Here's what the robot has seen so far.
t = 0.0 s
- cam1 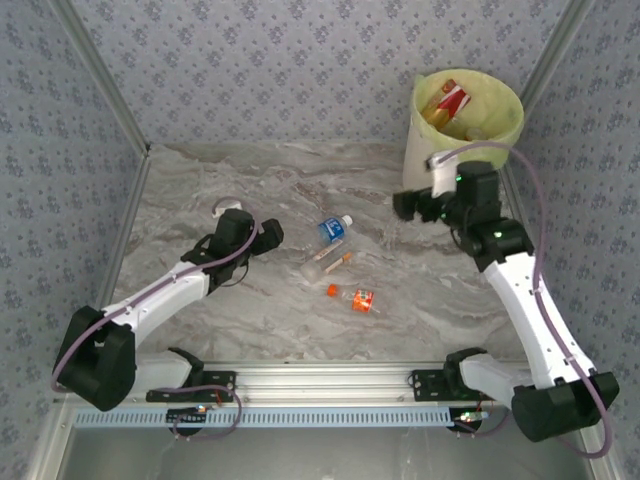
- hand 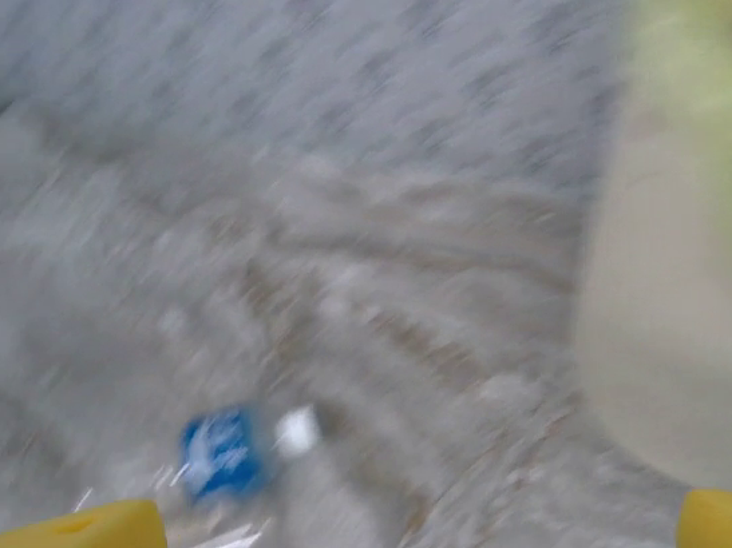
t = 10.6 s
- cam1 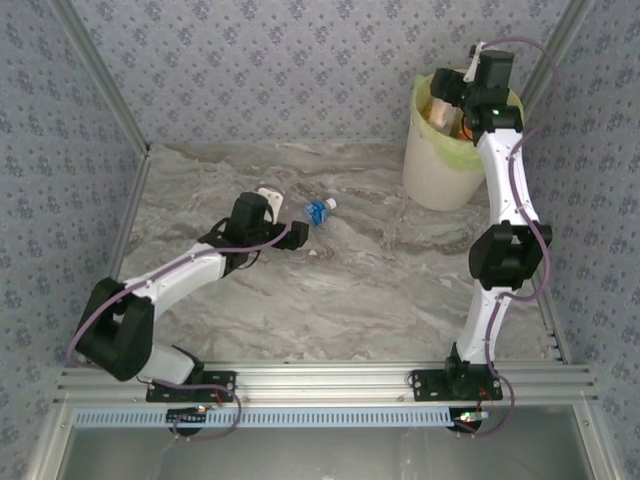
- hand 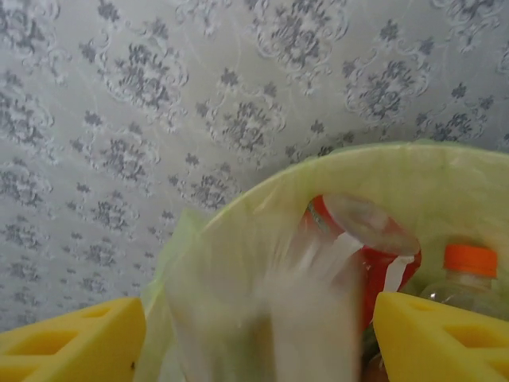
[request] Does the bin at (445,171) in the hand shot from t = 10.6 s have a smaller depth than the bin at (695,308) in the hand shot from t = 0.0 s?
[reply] yes
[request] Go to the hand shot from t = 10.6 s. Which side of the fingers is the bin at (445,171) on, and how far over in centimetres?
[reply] 11.5 cm to the right
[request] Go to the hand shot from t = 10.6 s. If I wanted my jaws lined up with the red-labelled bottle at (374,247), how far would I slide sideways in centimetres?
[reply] 6.5 cm to the right
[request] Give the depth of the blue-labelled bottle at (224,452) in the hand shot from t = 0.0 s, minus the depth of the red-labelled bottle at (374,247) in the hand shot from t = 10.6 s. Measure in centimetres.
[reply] 18.1 cm
